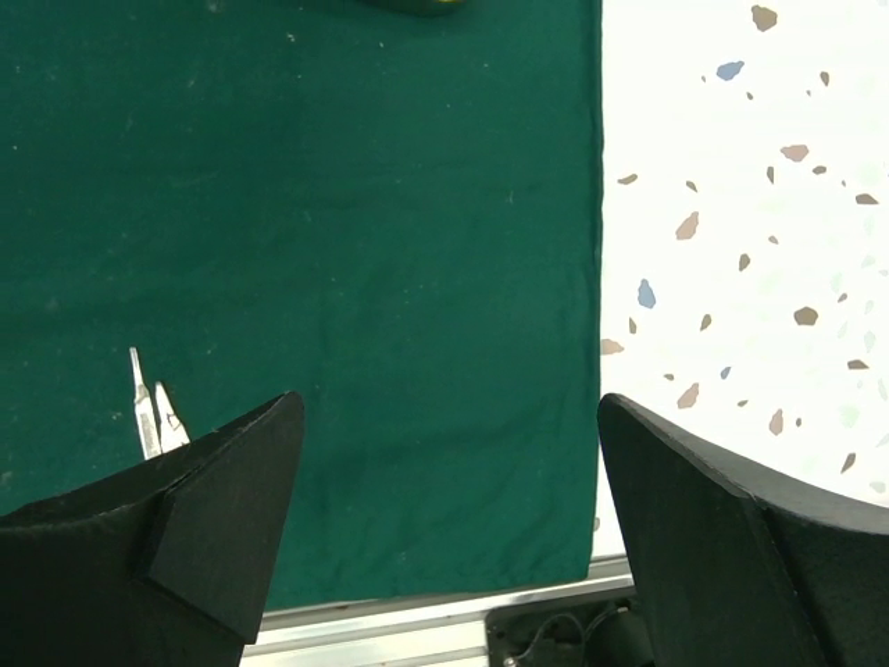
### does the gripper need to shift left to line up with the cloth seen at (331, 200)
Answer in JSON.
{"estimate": true}

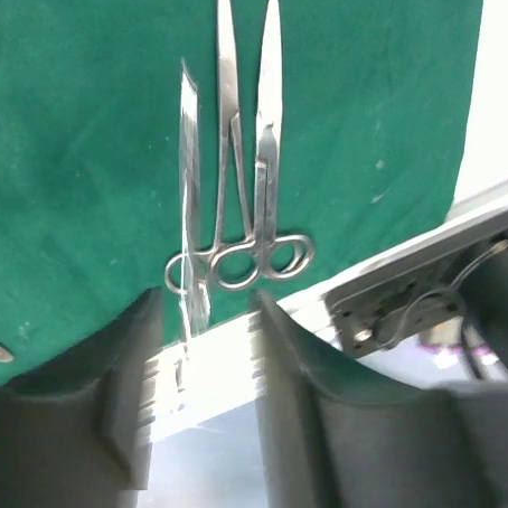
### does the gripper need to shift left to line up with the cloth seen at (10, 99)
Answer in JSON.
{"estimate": true}

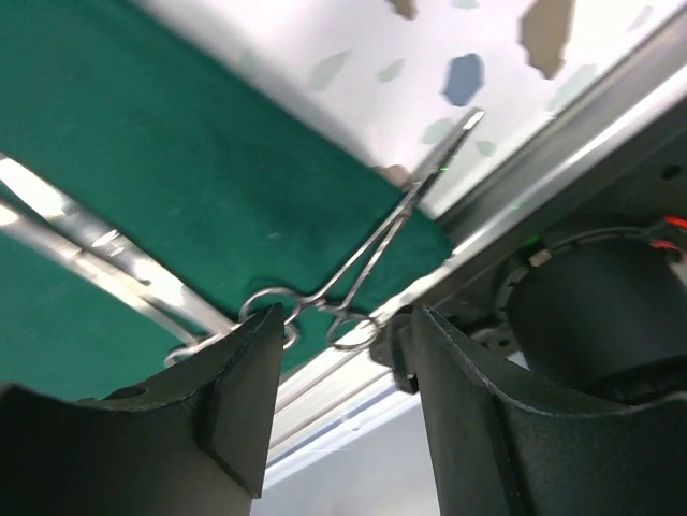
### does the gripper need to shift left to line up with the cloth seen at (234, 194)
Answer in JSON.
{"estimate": true}

